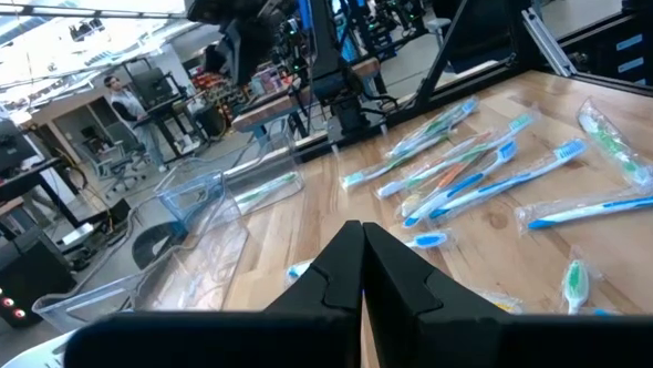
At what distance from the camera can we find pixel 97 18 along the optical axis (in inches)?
178.71

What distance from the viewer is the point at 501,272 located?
33.8 cm

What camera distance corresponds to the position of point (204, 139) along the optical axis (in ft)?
16.628

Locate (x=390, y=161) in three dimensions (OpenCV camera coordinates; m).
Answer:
(0.120, -0.043, 0.674)

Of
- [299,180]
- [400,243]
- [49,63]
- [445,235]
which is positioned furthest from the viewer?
[49,63]

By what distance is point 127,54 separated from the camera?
15.596ft

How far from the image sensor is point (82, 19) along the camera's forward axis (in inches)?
177.13

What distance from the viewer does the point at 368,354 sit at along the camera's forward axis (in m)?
0.320

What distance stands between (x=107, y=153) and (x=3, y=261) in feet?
6.165

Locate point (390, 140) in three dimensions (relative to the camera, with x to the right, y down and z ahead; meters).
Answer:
(0.139, -0.095, 0.778)

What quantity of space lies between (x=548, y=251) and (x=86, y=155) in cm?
544.2

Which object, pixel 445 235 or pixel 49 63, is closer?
pixel 445 235

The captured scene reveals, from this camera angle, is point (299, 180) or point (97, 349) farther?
point (299, 180)

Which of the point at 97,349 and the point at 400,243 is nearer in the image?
the point at 97,349

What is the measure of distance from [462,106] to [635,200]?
44.5 centimetres

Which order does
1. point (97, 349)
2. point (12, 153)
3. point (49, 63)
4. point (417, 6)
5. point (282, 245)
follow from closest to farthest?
point (97, 349), point (282, 245), point (417, 6), point (12, 153), point (49, 63)

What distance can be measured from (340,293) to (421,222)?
41.6 cm

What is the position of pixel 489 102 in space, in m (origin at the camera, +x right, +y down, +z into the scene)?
(0.338, -0.168, 0.732)

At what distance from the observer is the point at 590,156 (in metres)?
0.432

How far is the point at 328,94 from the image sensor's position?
770 mm

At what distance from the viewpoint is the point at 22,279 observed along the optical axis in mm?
3257

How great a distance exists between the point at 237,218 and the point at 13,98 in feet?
16.835

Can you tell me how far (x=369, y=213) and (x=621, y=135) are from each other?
33.8cm
